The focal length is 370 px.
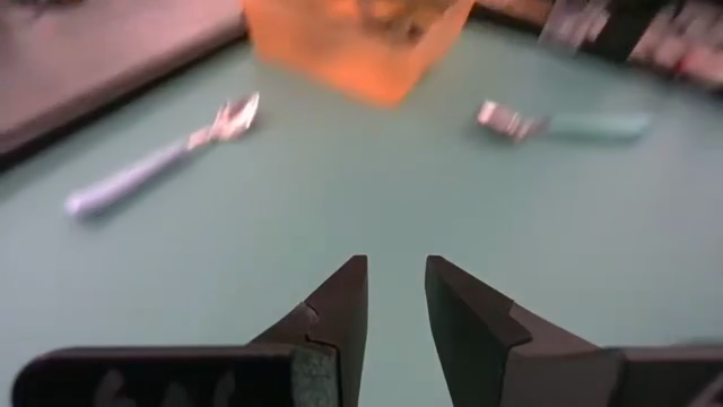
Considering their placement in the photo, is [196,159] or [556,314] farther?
[196,159]

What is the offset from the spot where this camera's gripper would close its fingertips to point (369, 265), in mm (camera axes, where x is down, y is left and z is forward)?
(19, 7, 130)

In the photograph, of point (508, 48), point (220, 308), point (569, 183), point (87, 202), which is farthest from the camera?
point (508, 48)

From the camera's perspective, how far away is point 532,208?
29.0 centimetres

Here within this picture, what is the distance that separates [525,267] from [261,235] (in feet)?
0.598

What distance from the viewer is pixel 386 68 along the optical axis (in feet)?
1.035

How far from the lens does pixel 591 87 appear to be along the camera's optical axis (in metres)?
0.423

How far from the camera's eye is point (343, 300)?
0.076 meters

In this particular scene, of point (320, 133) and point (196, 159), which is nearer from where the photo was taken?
point (196, 159)

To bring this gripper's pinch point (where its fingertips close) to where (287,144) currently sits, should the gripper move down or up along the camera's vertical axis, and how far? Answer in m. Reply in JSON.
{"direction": "up", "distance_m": 0.071}

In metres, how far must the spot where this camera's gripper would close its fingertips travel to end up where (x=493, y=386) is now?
0.049

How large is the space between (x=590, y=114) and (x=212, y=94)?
1.253ft

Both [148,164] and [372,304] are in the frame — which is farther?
[148,164]

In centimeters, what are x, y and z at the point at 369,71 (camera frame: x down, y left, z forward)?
(-12.0, -0.5, 32.5)

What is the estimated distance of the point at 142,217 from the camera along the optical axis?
0.240 m

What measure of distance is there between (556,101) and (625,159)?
0.096 metres

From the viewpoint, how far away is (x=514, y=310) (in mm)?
71

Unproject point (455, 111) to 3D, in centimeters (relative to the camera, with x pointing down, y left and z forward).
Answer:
(-9.5, -9.0, 36.3)

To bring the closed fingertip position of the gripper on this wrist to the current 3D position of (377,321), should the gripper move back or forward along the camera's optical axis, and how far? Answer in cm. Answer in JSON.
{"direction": "forward", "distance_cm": 10.6}

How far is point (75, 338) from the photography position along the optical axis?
188 mm

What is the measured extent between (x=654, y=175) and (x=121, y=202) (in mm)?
443

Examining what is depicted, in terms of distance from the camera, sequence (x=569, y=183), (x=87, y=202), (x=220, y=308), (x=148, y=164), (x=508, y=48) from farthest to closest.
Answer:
1. (x=508, y=48)
2. (x=569, y=183)
3. (x=148, y=164)
4. (x=87, y=202)
5. (x=220, y=308)

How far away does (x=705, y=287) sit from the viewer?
0.261 meters

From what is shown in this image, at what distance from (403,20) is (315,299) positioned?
0.471 meters

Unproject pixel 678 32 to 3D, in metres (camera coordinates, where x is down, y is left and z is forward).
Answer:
(-0.211, -0.378, 0.437)

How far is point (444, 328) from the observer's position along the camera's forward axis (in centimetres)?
8.8

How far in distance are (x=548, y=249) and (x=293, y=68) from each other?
0.287 meters
